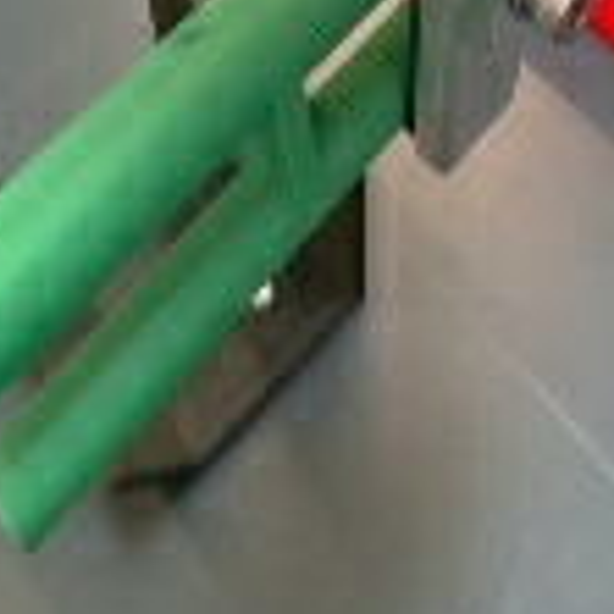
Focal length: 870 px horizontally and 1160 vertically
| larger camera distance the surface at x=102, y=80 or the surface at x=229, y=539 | The surface at x=102, y=80. |
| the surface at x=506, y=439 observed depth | 29.4 centimeters. |
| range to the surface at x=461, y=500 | 28.6 centimeters. |
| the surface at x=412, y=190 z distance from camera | 33.7 centimeters. |
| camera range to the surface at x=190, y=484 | 29.4 centimeters. |
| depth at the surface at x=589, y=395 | 29.8 centimeters. |
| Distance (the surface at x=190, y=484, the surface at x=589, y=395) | 13.8 centimeters. |
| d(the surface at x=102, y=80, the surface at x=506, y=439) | 20.3 centimeters. |
